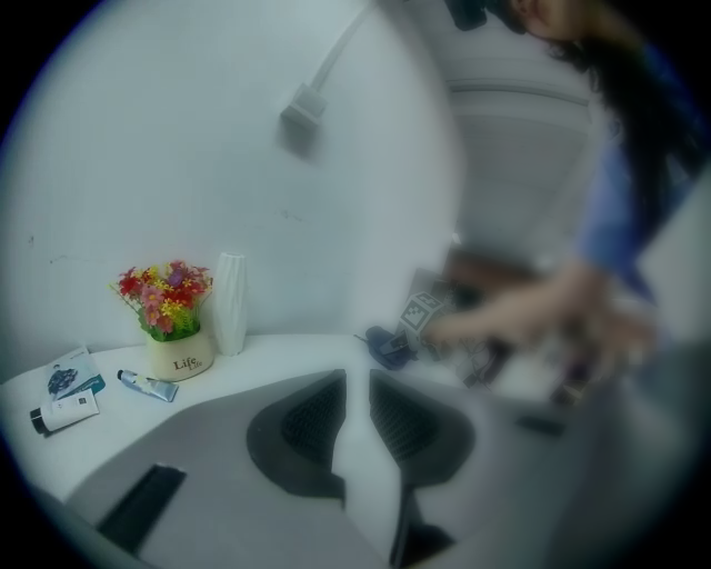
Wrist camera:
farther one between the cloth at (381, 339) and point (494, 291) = point (494, 291)
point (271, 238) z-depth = 0.364 metres
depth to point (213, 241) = 0.269 metres
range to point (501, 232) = 3.080 metres
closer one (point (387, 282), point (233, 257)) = point (233, 257)
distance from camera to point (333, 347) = 0.454 metres
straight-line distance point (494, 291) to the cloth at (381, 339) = 4.773 metres
